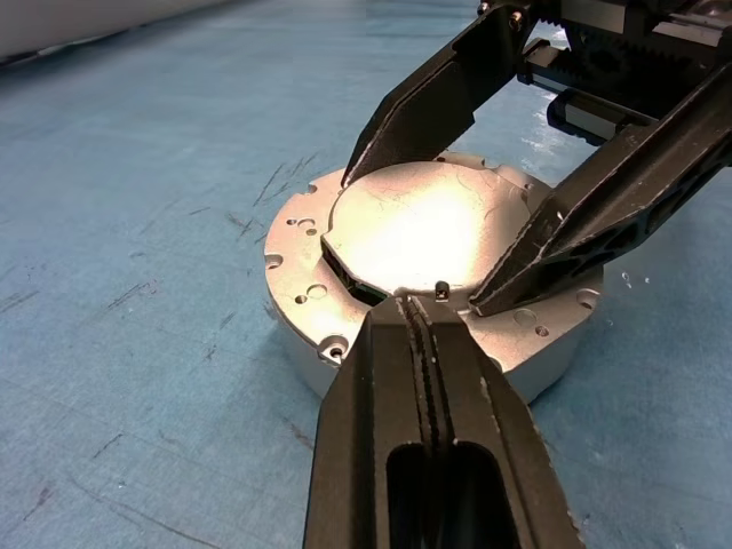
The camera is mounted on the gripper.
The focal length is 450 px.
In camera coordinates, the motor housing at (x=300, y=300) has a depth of 11.8 centimetres.
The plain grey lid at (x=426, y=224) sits 12.3 centimetres from the camera.
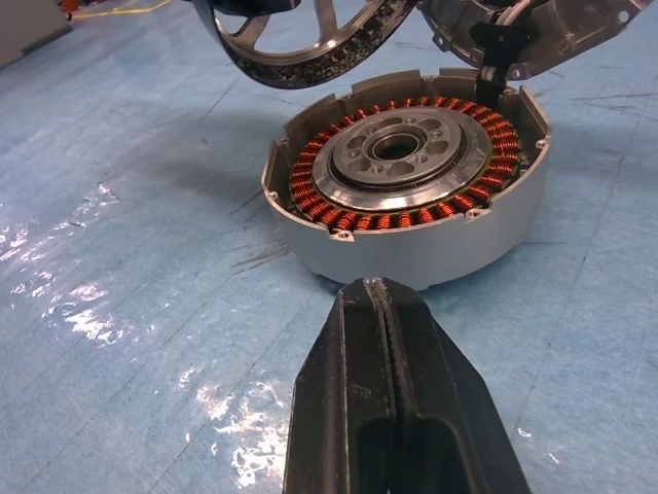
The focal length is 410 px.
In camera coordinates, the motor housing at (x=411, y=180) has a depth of 12.7 centimetres.
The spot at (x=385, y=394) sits 6.2 centimetres from the camera.
